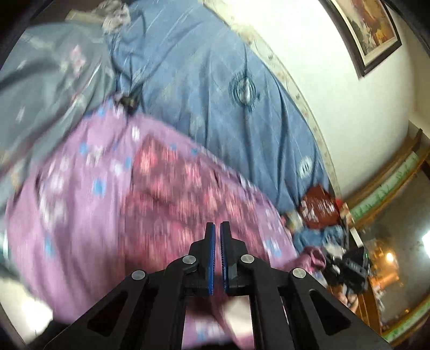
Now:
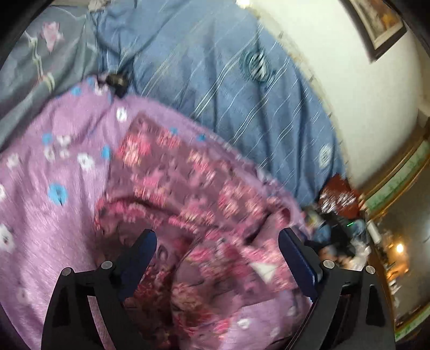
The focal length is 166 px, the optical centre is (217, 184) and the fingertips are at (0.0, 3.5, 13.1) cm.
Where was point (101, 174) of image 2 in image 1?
[126, 176]
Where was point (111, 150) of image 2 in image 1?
[132, 159]
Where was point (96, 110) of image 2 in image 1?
[117, 128]
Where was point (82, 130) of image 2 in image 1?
[109, 144]
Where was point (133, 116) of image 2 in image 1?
[144, 135]
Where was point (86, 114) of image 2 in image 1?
[110, 131]
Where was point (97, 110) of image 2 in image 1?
[117, 128]
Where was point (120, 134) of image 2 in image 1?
[137, 149]
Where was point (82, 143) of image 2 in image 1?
[110, 153]
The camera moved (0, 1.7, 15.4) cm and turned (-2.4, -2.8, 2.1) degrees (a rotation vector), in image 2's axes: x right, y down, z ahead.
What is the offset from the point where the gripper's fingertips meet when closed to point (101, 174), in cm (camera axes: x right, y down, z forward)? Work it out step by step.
Same point in image 1: (126, 176)
Lens distortion: too large to triangulate
Estimated depth ≈ 16.2 cm
Right of the camera ≈ -13.7 cm
Down from the camera ≈ -1.2 cm
From the fingertips = (right, down, depth) - fingertips = (-13.7, -1.2, 16.2) - (0.0, 3.5, 13.1) = (-13.7, -4.7, 3.1) cm
Between the fingers? no
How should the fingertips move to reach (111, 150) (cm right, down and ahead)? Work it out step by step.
Same point in image 1: (132, 159)
Lens distortion: too large to triangulate
Estimated depth ≈ 18.9 cm
Right of the camera ≈ -14.4 cm
Down from the camera ≈ -4.6 cm
From the fingertips = (right, down, depth) - fingertips = (-14.4, -4.6, 18.9) - (0.0, 3.5, 13.1) = (-14.4, -8.1, 5.8) cm
Between the fingers? no
